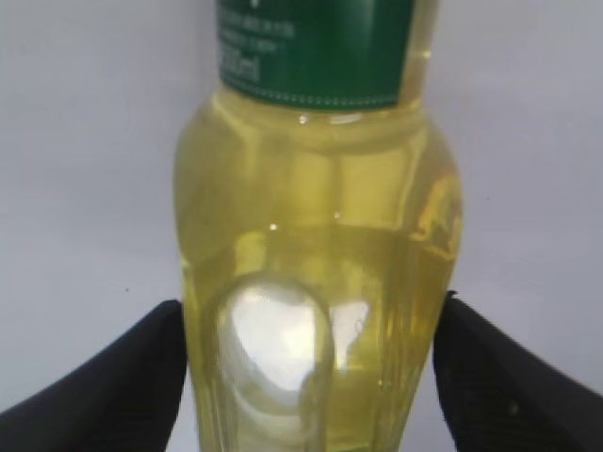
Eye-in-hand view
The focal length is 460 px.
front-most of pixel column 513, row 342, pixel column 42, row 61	pixel column 513, row 342
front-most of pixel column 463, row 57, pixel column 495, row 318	pixel column 463, row 57
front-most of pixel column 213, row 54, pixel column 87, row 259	pixel column 213, row 54
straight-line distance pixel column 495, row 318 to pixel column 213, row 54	5.5 in
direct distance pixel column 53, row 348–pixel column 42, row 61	4.8 in
